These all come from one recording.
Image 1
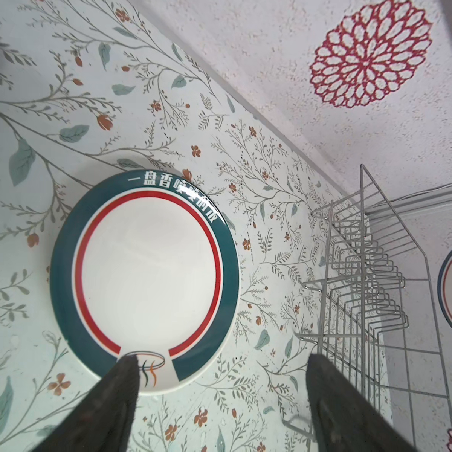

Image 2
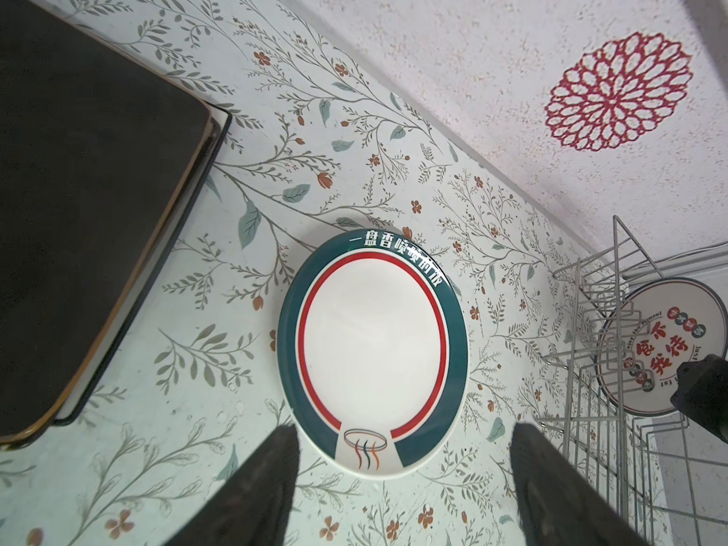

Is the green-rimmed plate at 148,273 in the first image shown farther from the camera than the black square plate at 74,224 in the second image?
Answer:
Yes
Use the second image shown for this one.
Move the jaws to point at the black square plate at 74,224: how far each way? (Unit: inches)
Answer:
6.9 inches to the left, 1.1 inches up
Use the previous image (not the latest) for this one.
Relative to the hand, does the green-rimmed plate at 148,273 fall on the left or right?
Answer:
Left
